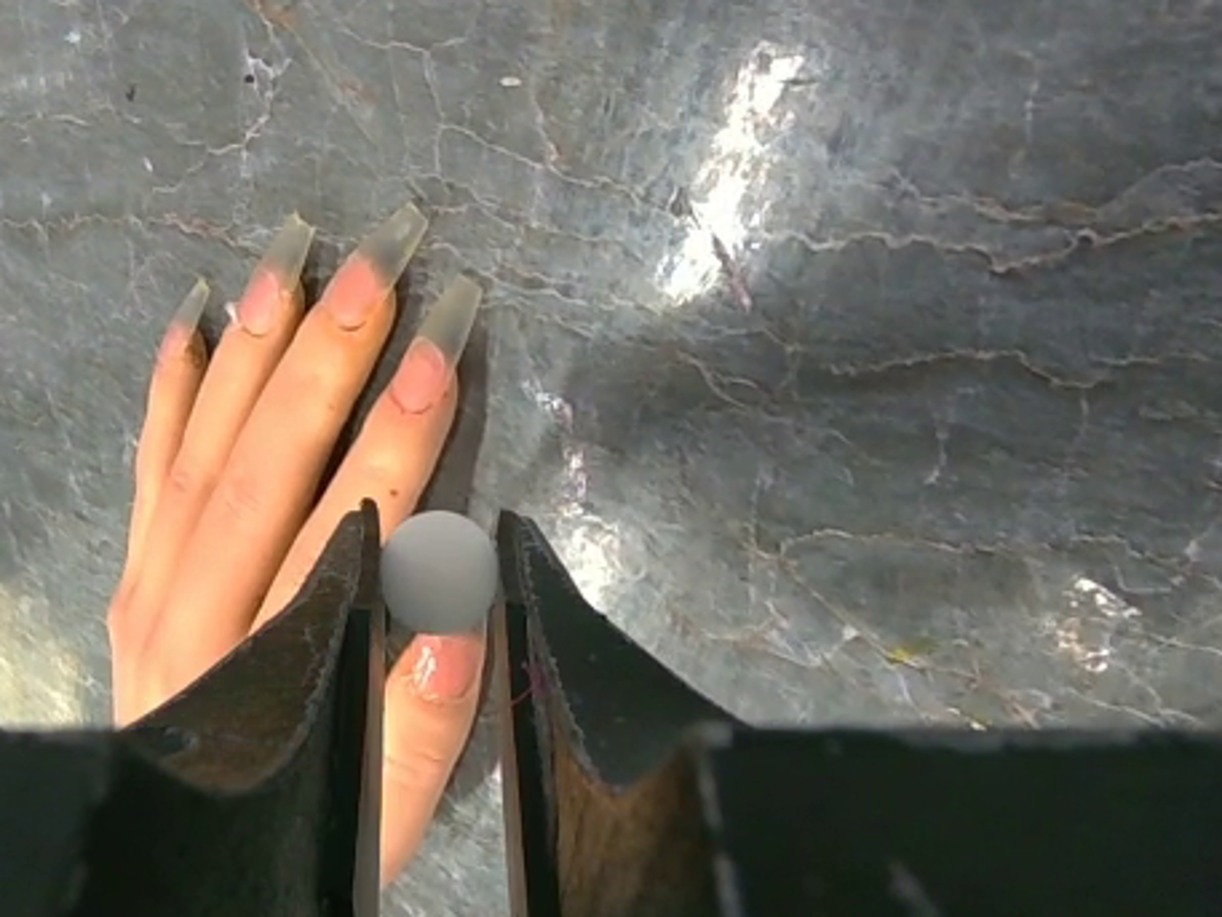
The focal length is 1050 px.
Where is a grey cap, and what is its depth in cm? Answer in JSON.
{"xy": [439, 557], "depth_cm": 13.2}
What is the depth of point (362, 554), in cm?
12.7
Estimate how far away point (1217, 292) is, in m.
0.105
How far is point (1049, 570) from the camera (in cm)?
12.5
